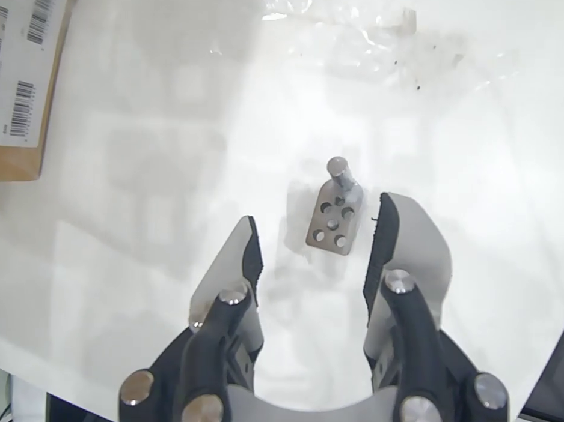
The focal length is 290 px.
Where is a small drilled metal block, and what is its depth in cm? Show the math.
Position in the image: (331, 230)
Edge pixels: (326, 250), (349, 171)
Span in pixels = √((349 - 326)² + (250 - 171)²) = 82 px
Physical span ≈ 4.2 cm
Depth = focal length × physical span / span in pixels = 290 × 4.2 / 82 = 14.9 cm
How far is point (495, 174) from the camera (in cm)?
15.3
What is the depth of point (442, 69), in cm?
14.7
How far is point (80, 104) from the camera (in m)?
0.17
